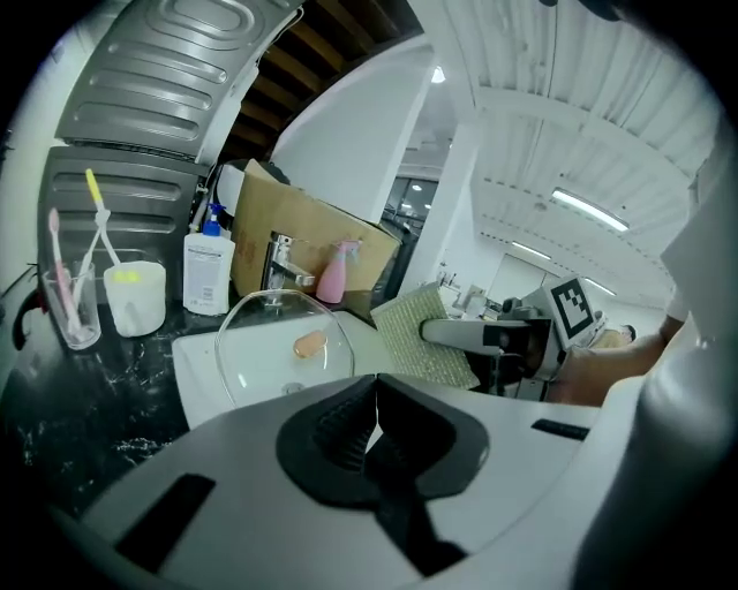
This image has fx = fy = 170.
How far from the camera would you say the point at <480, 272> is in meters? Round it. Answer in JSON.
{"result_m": 5.5}

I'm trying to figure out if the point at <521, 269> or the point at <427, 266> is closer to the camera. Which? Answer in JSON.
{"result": "point at <427, 266>"}

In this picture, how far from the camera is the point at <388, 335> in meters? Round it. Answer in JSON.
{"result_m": 0.2}

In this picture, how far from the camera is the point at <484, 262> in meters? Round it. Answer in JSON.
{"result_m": 5.4}

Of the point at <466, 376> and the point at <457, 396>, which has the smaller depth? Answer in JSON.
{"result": "point at <457, 396>"}

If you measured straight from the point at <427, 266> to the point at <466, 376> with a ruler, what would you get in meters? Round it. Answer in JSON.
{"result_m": 1.6}

